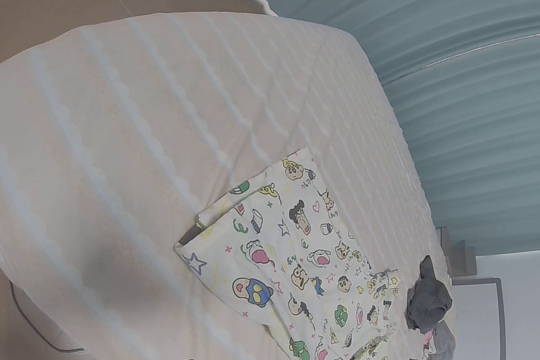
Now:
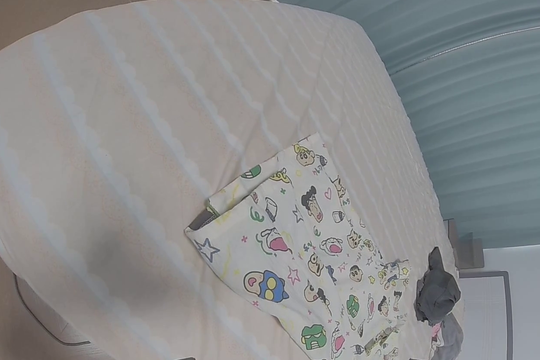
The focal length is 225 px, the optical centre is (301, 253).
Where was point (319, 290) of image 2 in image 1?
[302, 304]
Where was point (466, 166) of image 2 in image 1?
[458, 174]
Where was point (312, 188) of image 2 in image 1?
[300, 201]
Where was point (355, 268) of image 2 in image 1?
[343, 279]
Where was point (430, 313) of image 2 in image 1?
[421, 322]
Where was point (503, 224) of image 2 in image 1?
[495, 231]
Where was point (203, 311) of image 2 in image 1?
[192, 322]
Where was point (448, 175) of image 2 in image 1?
[441, 184]
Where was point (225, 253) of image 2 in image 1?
[213, 265]
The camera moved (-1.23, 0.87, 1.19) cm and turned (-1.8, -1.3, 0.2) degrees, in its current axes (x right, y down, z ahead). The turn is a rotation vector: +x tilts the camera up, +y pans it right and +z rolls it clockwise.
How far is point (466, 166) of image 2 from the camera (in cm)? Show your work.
Same point in image 1: (458, 174)
Lens distortion: too large to triangulate
Estimated depth ≈ 132.0 cm
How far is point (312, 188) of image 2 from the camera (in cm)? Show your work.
Same point in image 1: (300, 201)
Lens distortion: small
Without the rotation = (300, 201) rotated by (1.8, 1.3, -0.2) degrees = (305, 193)
Parallax in x = 305 - 312 = -7 px, too small to triangulate
Estimated depth ≈ 37.6 cm
